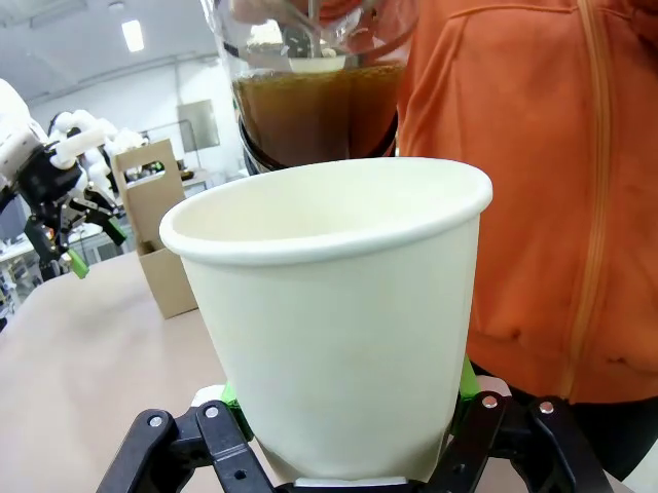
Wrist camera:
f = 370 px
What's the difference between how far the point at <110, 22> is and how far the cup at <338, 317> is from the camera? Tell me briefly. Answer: The point at <110, 22> is 282 cm farther back.
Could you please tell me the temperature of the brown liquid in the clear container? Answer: Sorry, the photo can't show that.
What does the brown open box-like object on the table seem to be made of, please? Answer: It seems to be made of cardboard.
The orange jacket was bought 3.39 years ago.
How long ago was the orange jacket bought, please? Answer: 3.39 years ago
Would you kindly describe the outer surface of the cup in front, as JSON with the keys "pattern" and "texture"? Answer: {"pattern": "plain", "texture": "smooth"}
